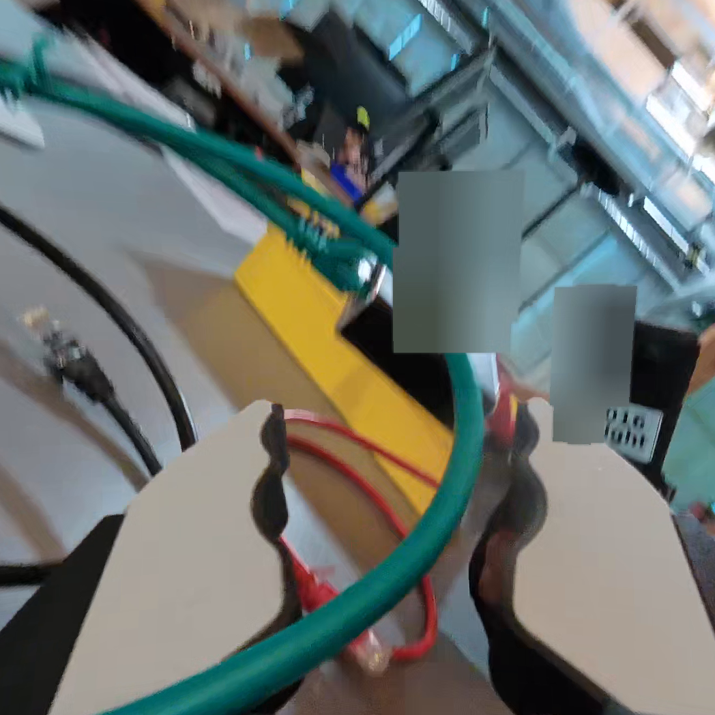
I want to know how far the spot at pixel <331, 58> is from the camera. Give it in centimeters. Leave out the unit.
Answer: 269.7
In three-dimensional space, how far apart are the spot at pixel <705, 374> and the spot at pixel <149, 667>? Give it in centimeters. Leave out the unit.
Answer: 319.9
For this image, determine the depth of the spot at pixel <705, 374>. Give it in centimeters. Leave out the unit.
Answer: 268.7
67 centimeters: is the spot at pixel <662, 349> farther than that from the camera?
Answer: Nope.
